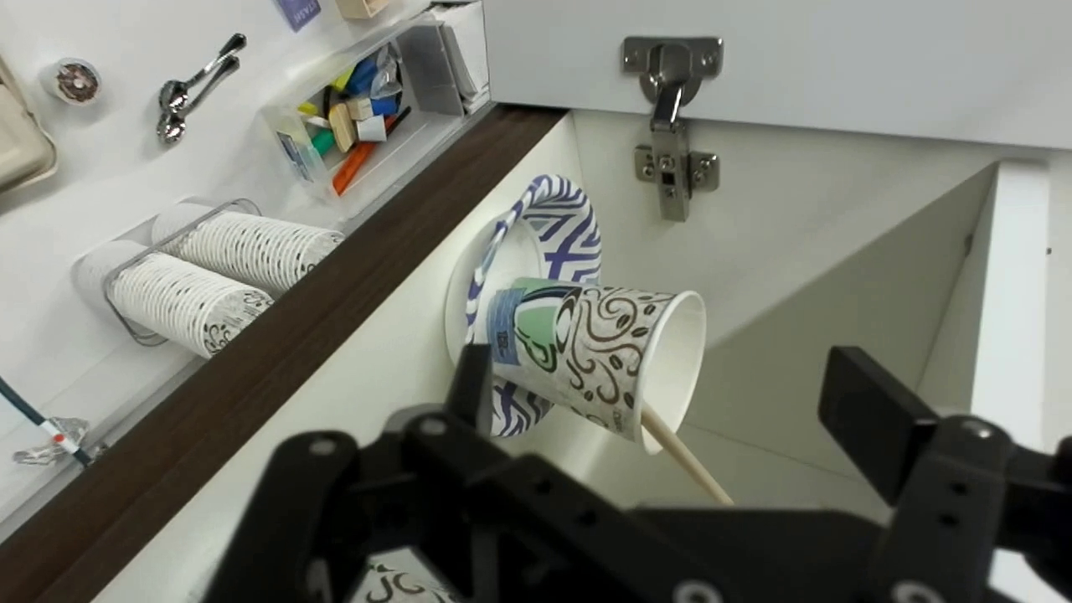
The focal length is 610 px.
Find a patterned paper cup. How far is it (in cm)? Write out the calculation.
Location: (597, 346)
Endpoints: (587, 418), (598, 287)
Apparent size = sqrt((598 - 587)**2 + (418 - 287)**2) = 131 px
True size ~ 7.0 cm
Distance = focal length * true size / apparent size = 610 * 7.0 / 131 = 32.6 cm
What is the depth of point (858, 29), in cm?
28.8
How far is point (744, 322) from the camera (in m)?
0.45
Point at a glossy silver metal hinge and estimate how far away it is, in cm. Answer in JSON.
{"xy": [672, 61], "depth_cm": 34.3}
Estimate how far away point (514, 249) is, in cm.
37.5
